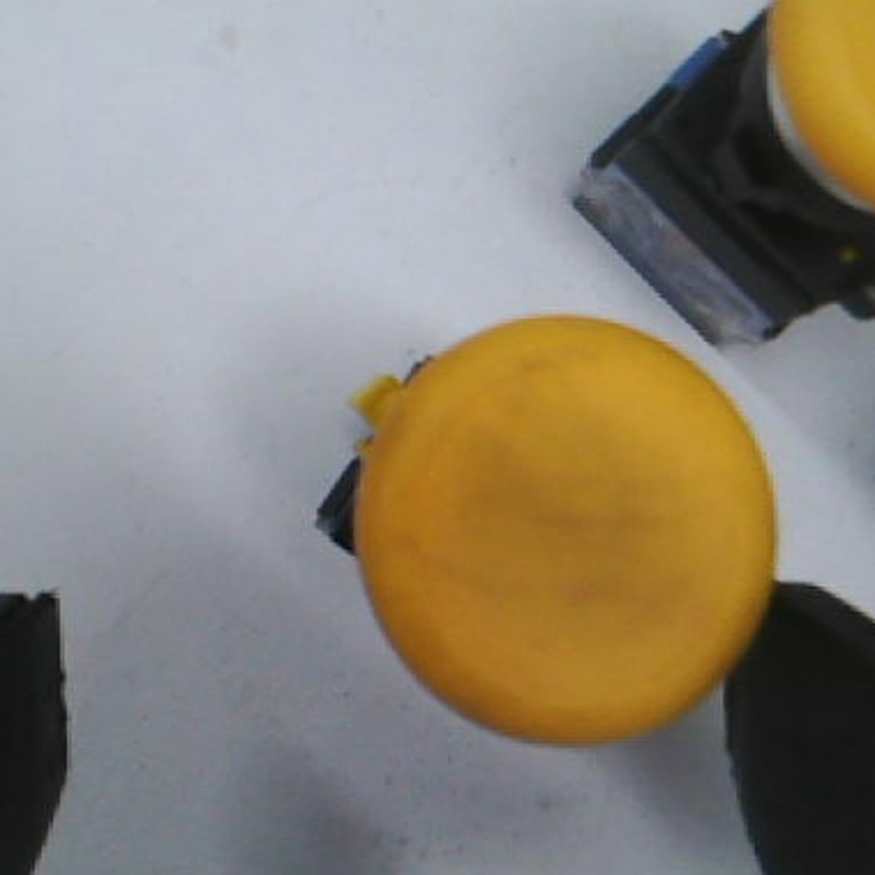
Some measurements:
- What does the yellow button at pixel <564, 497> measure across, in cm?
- It's about 3.7 cm across.
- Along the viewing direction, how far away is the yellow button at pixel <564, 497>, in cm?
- 9.9 cm, roughly.
